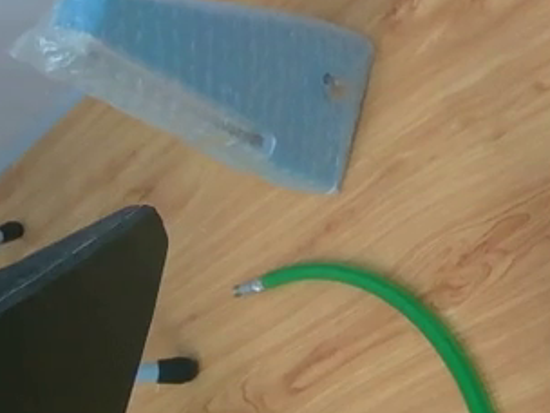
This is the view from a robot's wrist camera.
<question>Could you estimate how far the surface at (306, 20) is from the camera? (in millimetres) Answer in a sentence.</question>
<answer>The distance from the camera to the surface at (306, 20) is 494 millimetres.</answer>
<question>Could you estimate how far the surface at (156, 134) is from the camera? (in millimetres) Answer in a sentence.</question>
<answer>The distance from the camera to the surface at (156, 134) is 690 millimetres.</answer>
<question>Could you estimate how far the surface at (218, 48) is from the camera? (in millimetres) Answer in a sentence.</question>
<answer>The distance from the camera to the surface at (218, 48) is 448 millimetres.</answer>
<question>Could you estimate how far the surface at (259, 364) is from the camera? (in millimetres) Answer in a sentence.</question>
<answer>The distance from the camera to the surface at (259, 364) is 567 millimetres.</answer>
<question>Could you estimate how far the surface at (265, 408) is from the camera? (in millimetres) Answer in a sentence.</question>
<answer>The distance from the camera to the surface at (265, 408) is 557 millimetres.</answer>
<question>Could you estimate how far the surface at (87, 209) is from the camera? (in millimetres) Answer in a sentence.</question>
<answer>The distance from the camera to the surface at (87, 209) is 741 millimetres.</answer>
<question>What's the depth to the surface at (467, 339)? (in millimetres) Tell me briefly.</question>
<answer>The camera depth at the surface at (467, 339) is 454 millimetres.</answer>
